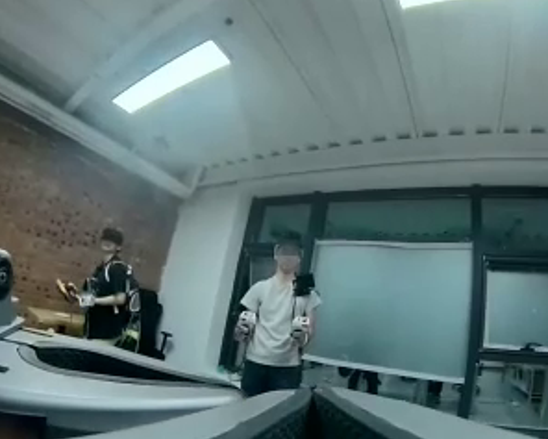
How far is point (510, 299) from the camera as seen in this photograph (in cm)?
175.3

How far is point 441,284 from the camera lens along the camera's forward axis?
212.5cm

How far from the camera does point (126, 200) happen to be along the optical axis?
336.9 centimetres

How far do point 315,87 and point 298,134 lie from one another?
0.65 meters

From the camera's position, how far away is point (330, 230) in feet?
9.88

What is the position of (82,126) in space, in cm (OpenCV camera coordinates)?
(-200.5, -98.9, 268.7)

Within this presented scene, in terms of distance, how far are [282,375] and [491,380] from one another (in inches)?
68.49

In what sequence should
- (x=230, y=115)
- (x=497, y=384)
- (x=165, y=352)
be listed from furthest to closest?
1. (x=165, y=352)
2. (x=230, y=115)
3. (x=497, y=384)

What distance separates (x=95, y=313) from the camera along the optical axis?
7.015 ft

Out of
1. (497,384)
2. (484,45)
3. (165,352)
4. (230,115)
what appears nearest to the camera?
(484,45)

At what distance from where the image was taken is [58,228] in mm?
2685

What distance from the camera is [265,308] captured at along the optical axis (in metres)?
1.62

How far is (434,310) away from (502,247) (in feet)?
2.75

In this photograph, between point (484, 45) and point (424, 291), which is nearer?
point (484, 45)

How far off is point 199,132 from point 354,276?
226.9 centimetres

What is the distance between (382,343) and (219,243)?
211.5 cm

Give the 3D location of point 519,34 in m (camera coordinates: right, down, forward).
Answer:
(1.374, -1.159, 1.139)

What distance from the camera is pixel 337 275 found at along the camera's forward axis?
2716 millimetres

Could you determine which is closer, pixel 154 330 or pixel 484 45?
pixel 484 45

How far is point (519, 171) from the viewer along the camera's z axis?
1.82 metres

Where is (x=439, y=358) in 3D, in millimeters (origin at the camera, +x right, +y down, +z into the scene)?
(1359, 1144, 1891)

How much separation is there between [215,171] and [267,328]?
8.538 ft

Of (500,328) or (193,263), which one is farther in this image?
(193,263)
